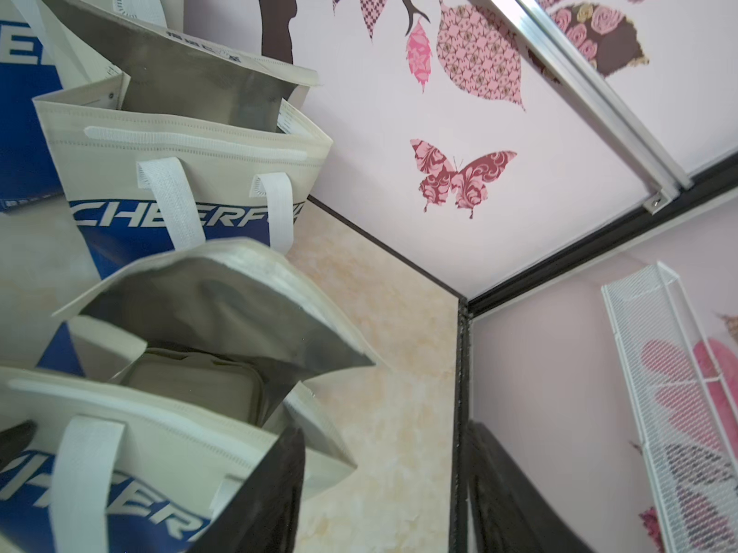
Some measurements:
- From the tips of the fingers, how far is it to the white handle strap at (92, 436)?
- Around 0.18m to the white handle strap at (92, 436).
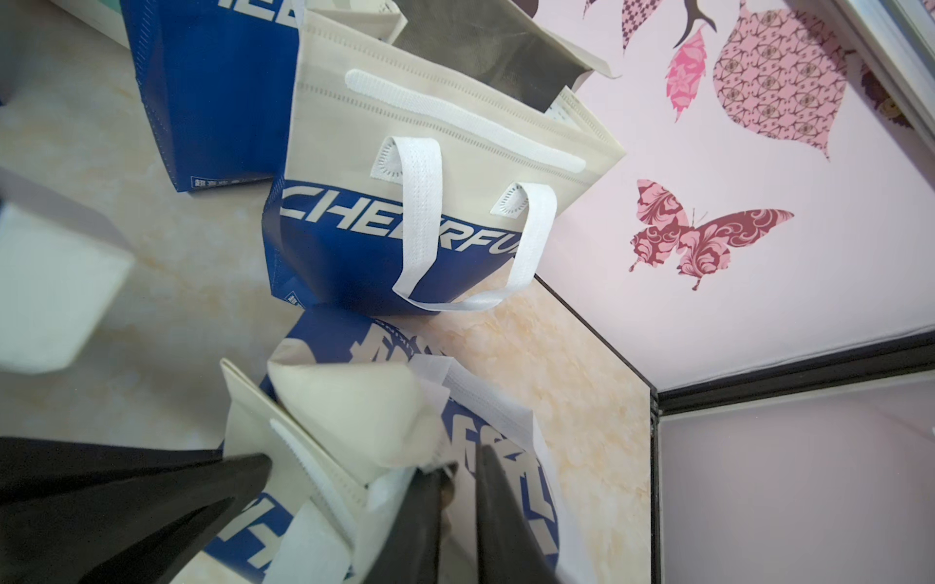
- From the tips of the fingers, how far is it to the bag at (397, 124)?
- Around 0.15m to the bag at (397, 124).
